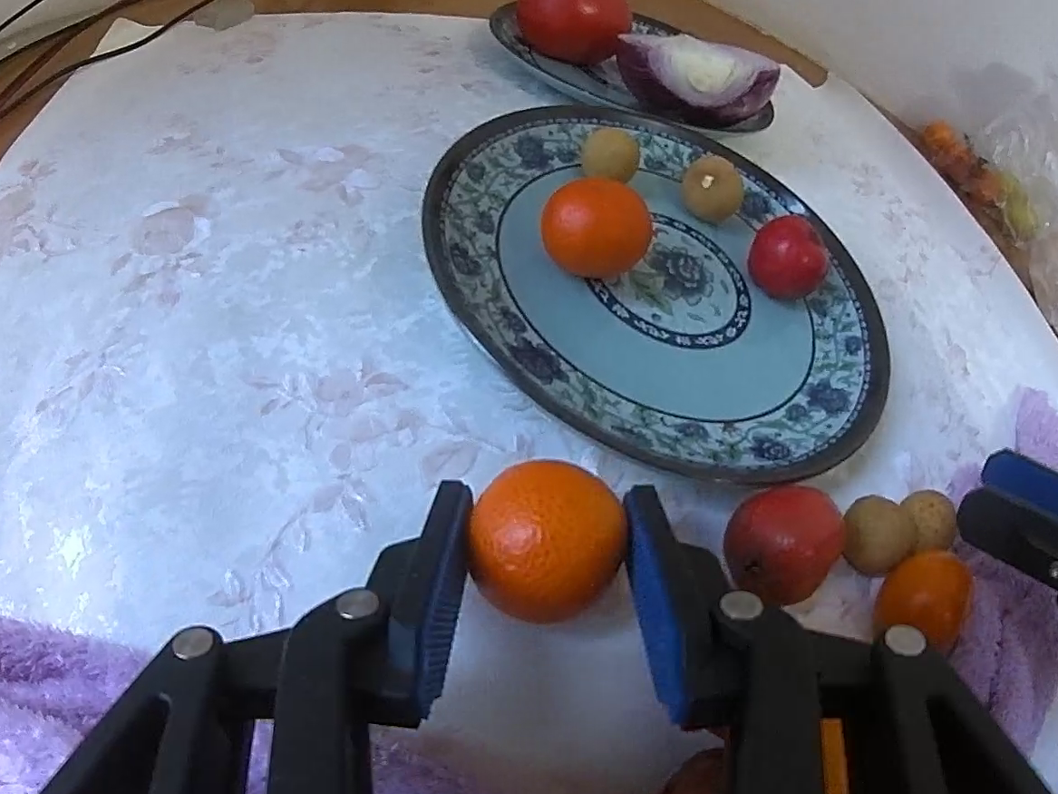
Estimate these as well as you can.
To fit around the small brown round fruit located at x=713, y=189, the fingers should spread 2.6 cm.
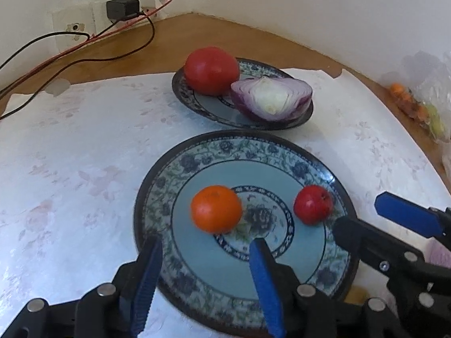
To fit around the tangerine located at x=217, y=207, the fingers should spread 3.5 cm.
